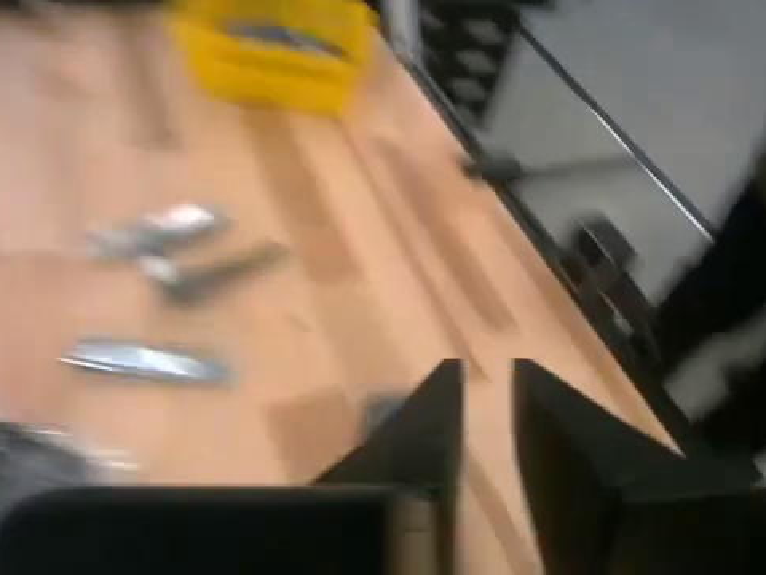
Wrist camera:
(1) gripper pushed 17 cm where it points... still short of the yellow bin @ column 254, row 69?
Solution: Yes
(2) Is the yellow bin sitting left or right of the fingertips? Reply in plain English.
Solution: I'd say left.
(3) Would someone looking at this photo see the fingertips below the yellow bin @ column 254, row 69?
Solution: Yes.
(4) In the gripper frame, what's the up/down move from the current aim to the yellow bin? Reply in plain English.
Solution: The yellow bin is 8.3 cm up.
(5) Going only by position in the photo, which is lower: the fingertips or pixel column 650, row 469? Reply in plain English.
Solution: Pixel column 650, row 469 is lower in the photo.
